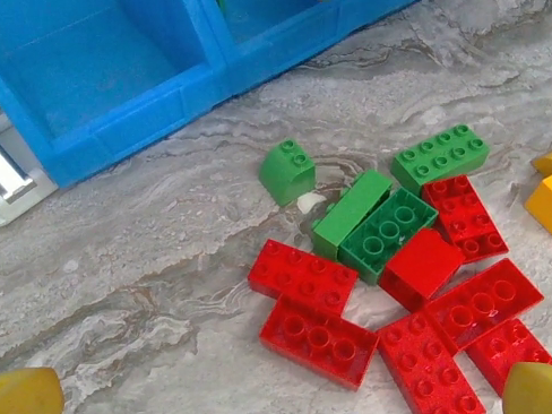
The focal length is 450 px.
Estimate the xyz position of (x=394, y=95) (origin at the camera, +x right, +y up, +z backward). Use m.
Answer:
(0.102, 0.096, -0.388)

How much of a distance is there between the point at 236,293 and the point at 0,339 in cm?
16.2

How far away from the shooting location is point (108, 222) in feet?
1.104

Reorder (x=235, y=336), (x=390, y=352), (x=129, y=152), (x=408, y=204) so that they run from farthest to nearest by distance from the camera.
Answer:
(x=129, y=152), (x=408, y=204), (x=235, y=336), (x=390, y=352)

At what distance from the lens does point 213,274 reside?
1.005ft

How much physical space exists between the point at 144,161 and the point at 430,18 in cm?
30.8

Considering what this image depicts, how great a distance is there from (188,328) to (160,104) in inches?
6.65

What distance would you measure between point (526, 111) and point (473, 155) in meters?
0.088

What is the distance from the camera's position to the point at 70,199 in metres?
0.351

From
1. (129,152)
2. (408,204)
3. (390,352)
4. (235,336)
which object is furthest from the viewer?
(129,152)

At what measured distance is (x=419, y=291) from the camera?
257 millimetres

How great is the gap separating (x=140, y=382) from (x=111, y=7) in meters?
0.399

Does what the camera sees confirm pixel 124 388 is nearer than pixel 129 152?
Yes

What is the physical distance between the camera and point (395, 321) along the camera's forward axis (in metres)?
0.261

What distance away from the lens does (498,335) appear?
0.252m

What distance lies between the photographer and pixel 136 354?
0.914 feet

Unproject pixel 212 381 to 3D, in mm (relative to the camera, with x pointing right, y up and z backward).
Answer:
(-39, -107, -266)

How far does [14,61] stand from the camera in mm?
447

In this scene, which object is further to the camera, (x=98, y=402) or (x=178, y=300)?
(x=178, y=300)

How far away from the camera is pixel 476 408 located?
0.229m

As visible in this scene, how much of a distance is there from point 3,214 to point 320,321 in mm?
249

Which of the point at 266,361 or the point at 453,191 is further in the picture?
the point at 453,191

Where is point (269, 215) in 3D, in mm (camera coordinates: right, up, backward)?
(-5, -7, -329)
